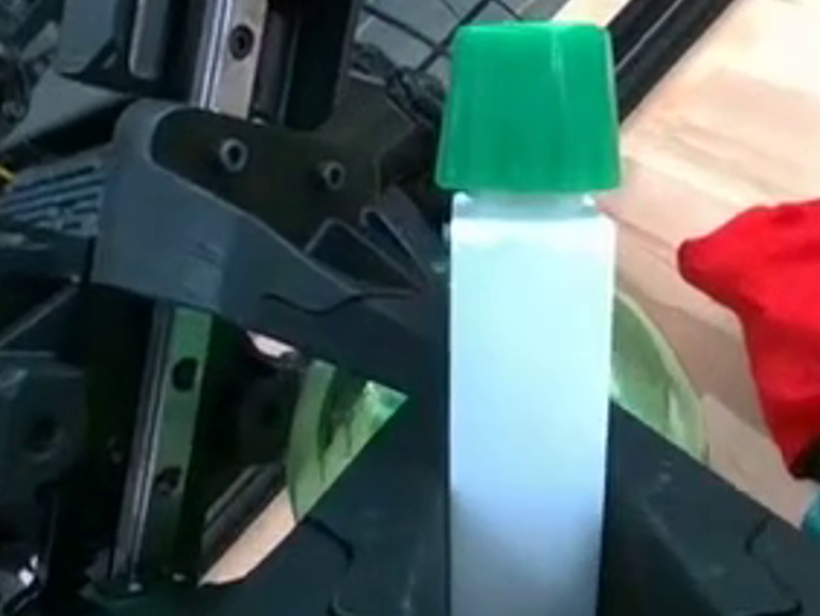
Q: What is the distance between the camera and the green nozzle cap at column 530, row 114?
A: 7.7 cm.
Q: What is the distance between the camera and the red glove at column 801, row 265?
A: 41.0 cm.
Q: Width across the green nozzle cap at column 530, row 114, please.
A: 1.4 cm.
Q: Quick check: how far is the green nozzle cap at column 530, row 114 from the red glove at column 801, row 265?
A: 36.7 cm.
